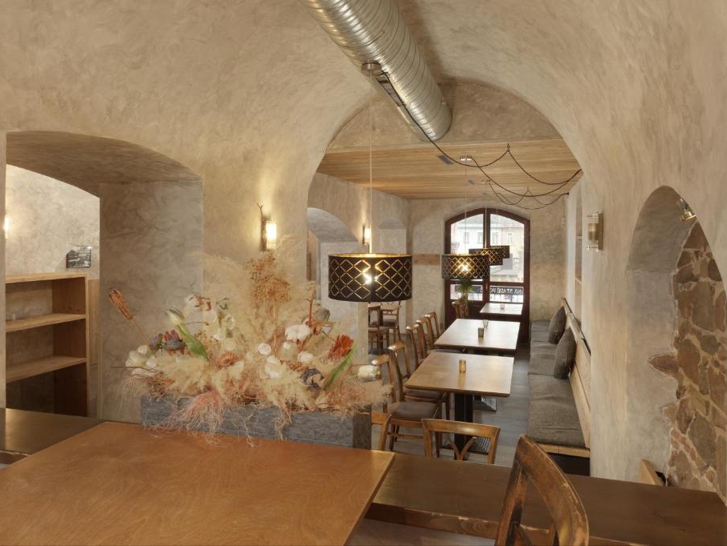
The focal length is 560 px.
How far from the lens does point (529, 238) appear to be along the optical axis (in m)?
11.8

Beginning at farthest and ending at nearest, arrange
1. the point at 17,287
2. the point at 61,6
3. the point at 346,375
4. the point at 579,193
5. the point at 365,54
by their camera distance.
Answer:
the point at 579,193
the point at 17,287
the point at 365,54
the point at 61,6
the point at 346,375

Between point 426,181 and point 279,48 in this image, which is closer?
point 279,48

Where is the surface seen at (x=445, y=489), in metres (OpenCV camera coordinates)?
(0.26, 0.69, 1.80)

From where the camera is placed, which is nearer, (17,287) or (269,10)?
(269,10)

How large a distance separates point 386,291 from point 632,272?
1222mm

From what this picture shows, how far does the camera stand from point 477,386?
4.83m

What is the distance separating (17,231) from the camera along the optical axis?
26.3 ft

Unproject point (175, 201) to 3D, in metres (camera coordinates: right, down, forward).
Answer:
(-1.33, -0.51, 3.94)

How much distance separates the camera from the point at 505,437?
5699 mm

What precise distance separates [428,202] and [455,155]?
6144 millimetres

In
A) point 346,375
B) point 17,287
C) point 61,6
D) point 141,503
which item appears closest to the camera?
point 141,503

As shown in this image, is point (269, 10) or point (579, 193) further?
point (579, 193)

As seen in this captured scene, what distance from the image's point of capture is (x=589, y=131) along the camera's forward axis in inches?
134

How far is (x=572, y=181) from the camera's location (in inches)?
334

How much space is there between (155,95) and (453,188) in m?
7.45

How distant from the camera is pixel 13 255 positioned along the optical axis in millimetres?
7942

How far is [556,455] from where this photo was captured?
456 cm

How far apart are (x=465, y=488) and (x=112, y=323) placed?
3.18 m

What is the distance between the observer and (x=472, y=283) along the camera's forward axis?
1219cm

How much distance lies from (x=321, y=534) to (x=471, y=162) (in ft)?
19.9

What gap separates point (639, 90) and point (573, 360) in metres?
5.01

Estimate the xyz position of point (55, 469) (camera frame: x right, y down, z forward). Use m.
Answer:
(-0.82, 0.52, 1.47)
